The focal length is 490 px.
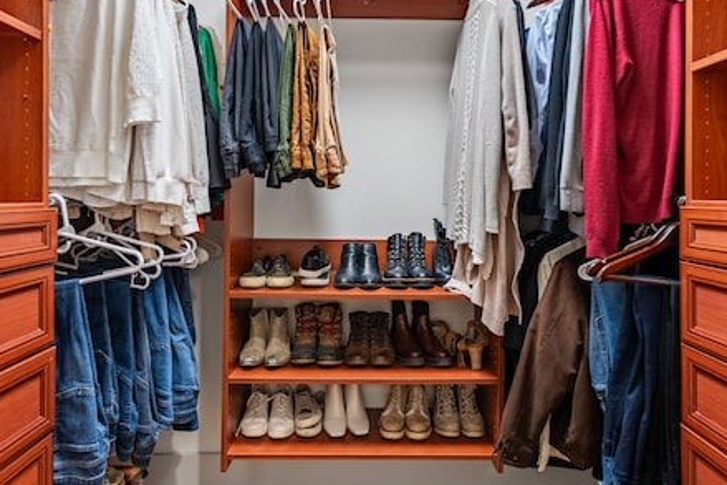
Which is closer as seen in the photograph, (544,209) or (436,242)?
(544,209)

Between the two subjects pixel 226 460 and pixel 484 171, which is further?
pixel 226 460

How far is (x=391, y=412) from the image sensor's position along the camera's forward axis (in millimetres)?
1726

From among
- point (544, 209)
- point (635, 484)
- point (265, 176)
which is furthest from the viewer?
point (265, 176)

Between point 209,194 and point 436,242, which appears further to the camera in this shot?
point 436,242

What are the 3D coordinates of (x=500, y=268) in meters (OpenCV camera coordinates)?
(0.39, 0.07, 1.41)

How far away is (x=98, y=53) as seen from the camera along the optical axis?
1.08 metres

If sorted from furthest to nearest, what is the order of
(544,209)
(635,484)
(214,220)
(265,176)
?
(214,220) > (265,176) > (544,209) > (635,484)

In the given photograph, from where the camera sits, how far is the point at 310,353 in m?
1.68

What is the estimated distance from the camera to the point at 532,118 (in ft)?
4.43

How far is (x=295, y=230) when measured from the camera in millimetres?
1880

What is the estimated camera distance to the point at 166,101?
1.14 m

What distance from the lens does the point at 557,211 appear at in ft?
3.99

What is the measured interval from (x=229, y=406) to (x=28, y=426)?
0.74 m

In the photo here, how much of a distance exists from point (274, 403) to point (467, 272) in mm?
826

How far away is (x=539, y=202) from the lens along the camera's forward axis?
1348 mm

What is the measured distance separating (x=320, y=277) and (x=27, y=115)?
3.05 ft

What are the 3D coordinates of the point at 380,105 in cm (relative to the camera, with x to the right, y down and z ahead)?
(6, -53, 184)

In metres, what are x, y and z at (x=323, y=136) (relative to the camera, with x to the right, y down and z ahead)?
(-0.12, -0.32, 1.45)

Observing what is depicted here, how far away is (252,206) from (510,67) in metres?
1.04

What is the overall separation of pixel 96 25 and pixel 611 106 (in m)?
1.17

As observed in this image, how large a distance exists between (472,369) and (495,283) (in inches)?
15.0

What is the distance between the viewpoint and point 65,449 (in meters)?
1.05
